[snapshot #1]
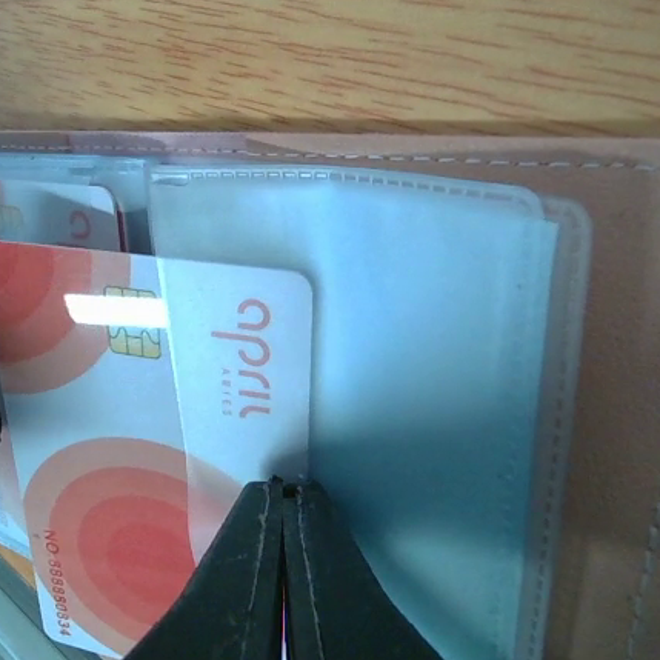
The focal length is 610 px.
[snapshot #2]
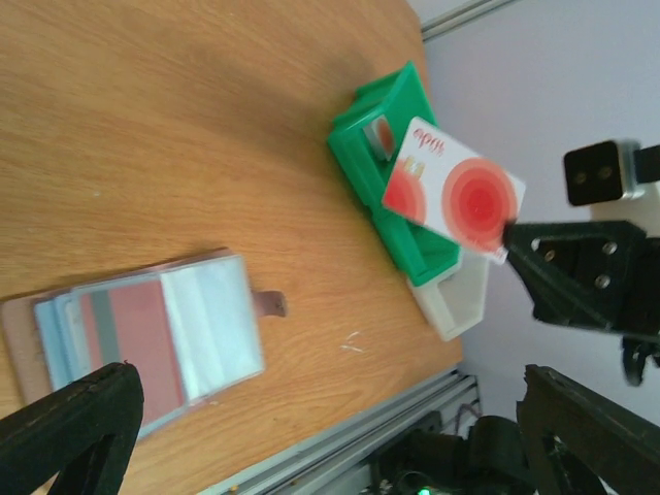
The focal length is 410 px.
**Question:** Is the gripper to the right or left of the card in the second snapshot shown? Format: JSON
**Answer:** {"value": "left"}

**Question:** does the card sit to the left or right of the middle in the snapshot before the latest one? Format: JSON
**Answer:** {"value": "left"}

